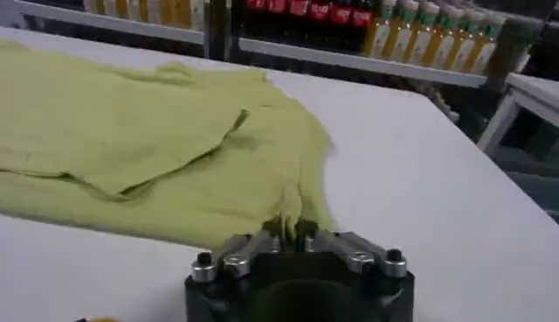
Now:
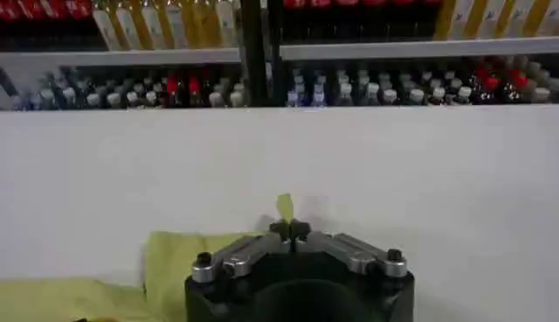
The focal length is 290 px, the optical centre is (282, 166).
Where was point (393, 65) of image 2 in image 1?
[330, 70]
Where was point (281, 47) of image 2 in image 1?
[240, 39]
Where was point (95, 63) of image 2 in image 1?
[69, 20]
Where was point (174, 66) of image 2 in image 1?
[144, 40]
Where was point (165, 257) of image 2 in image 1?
[127, 111]
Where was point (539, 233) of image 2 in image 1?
[346, 133]
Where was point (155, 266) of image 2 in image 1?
[121, 113]
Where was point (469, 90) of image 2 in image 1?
hidden
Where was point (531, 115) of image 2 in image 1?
[381, 93]
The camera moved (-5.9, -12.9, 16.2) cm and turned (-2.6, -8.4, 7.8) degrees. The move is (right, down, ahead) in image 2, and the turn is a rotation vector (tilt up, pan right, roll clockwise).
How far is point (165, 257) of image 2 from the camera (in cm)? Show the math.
Same point in image 1: (127, 111)
Lens distortion: small
Corrected for the turn = (127, 111) rotated by (2.6, 8.4, -7.8) degrees = (171, 119)
Shift in y = 119 − 257 = -138 px
Pixels from centre = 119 − 166 = -47 px
Depth = (focal length × move down − pixels from centre × move ahead) / shift = (290 × (-12.9) − (-47) × 16.2) / (-138) = (-3741 − (-761.4)) / (-138) = -2979.6 / (-138) = 21.6 cm
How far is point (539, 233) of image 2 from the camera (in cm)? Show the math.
Same point in image 1: (346, 133)
Lens distortion: small
Corrected for the turn = (346, 133) rotated by (2.6, 8.4, -7.8) degrees = (387, 106)
Shift in x = 387 − 539 = -152 px
Pixels from centre = 387 − 282 = 105 px
Depth = (focal length × move right − pixels from centre × move ahead) / shift = (290 × (-5.9) − 105 × 16.2) / (-152) = (-1711 − 1701) / (-152) = -3412 / (-152) = 22.4 cm
